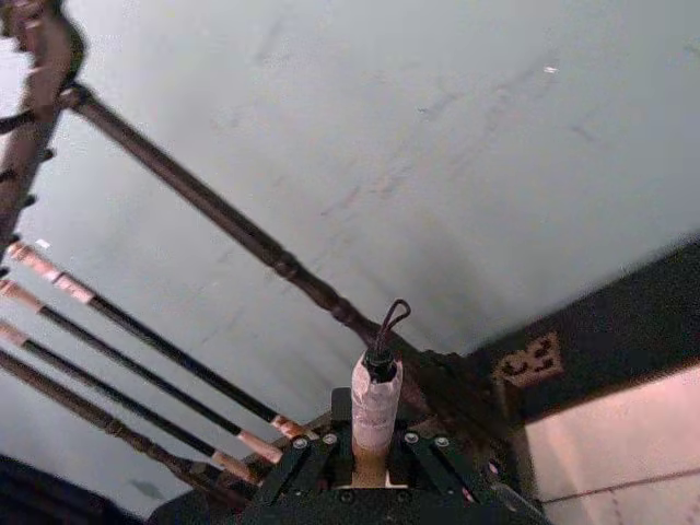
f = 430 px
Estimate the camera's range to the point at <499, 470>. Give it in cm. approximately 24.9 centimeters
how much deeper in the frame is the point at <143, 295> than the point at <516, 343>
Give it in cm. approximately 8.6 centimeters
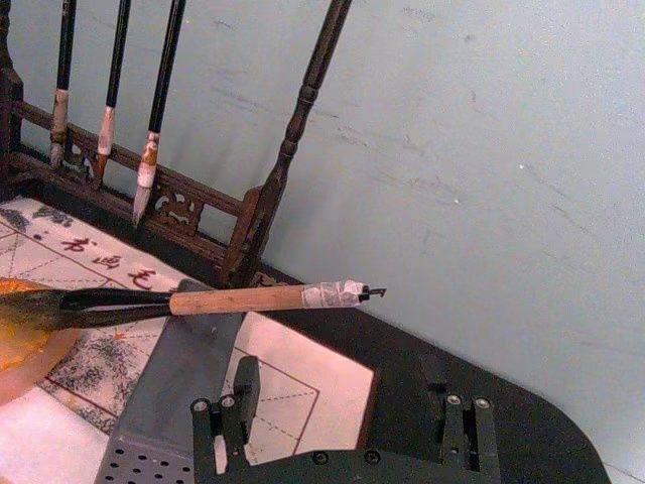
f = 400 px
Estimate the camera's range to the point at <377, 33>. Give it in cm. approximately 35.2 centimeters
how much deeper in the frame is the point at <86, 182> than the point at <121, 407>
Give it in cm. approximately 9.5 centimeters
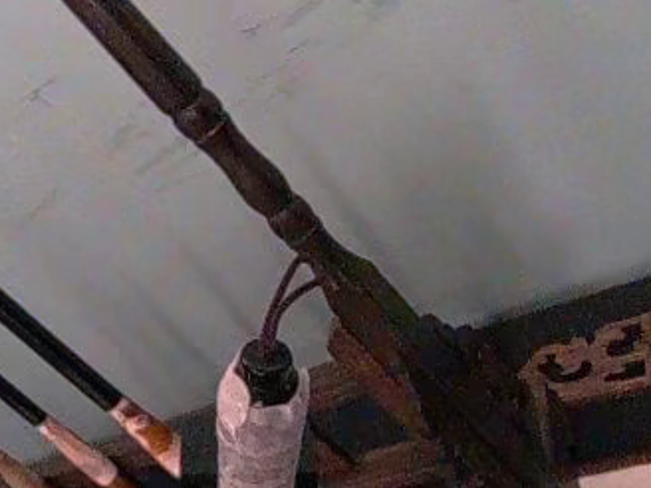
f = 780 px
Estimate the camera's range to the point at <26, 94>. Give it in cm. approximately 35.1 centimeters
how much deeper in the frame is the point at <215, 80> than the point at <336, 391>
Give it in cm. approximately 6.5 centimeters
